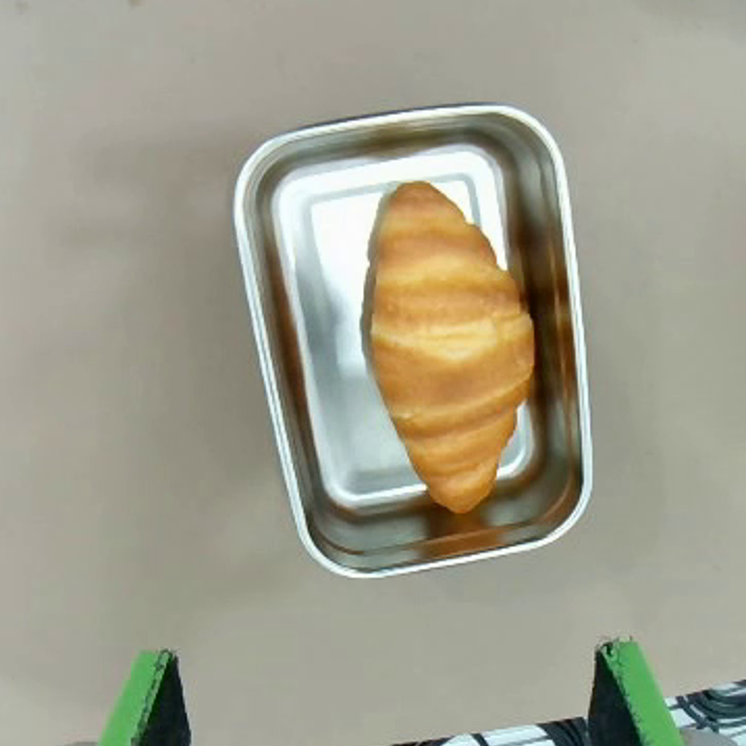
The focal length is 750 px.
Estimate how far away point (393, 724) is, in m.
0.415
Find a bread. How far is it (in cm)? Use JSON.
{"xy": [449, 323], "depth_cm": 29.3}
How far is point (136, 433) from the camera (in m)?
0.347
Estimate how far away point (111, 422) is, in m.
0.344
